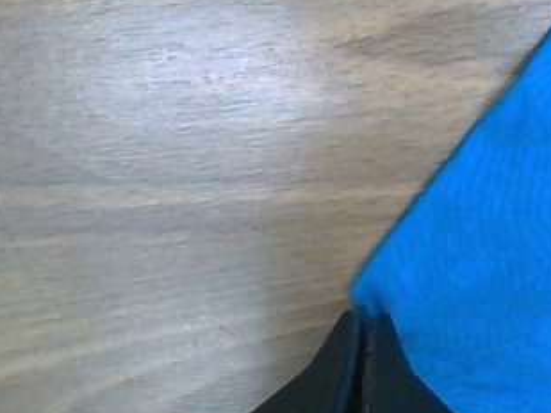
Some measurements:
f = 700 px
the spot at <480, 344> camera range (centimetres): 14.6
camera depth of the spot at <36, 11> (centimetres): 14.5
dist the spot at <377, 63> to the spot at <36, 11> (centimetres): 6.6
